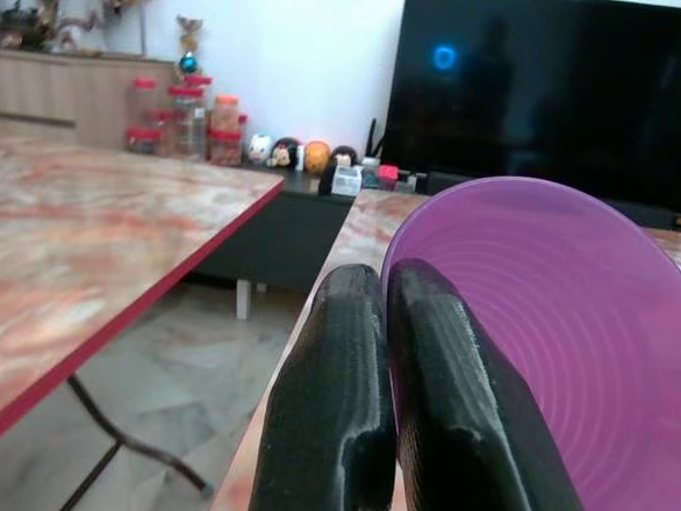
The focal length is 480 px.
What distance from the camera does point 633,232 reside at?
0.112 meters

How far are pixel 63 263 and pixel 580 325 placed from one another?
516 millimetres

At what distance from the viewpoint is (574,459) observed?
0.116 metres

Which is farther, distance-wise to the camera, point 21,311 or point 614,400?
point 21,311

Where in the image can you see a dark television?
[561,85]

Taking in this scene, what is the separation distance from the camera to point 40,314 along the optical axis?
0.404m

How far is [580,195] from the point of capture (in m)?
0.113

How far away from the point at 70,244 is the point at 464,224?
1.782 feet

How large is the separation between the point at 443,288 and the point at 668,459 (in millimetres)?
67

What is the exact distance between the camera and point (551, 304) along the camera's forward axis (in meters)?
0.132

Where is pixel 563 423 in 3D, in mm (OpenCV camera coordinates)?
(59, 45, 125)

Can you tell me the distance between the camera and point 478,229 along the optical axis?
126mm

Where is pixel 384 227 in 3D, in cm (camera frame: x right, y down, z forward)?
(6.8, -4.4, 73.3)

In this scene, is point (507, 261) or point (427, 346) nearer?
point (427, 346)

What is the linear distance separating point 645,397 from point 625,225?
0.135ft

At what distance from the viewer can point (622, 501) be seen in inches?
3.97

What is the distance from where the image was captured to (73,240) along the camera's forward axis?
0.554 metres

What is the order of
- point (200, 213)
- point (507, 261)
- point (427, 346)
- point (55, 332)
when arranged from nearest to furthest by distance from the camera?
point (427, 346) < point (507, 261) < point (55, 332) < point (200, 213)
